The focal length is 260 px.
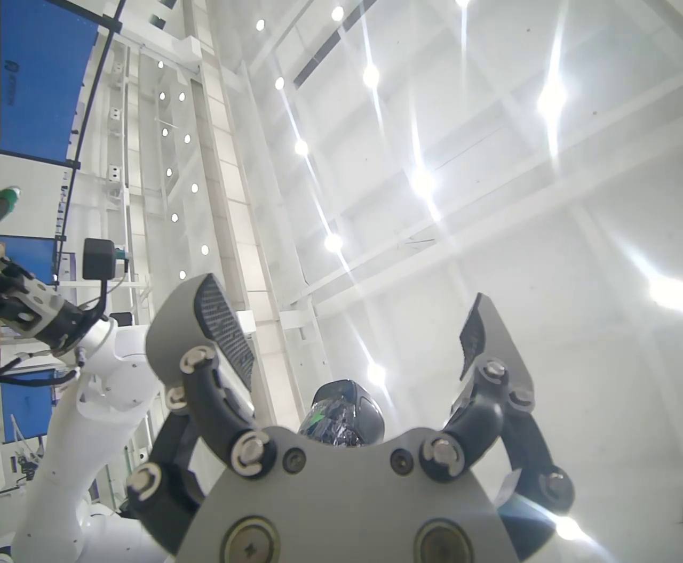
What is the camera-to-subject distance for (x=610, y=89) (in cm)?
277.5

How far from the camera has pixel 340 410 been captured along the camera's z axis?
0.56 m

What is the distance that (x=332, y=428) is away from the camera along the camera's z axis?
0.53m

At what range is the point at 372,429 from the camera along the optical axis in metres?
0.58

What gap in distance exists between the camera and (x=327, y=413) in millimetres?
562

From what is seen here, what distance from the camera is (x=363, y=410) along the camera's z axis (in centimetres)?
57.7

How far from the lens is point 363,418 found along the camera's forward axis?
1.860 ft
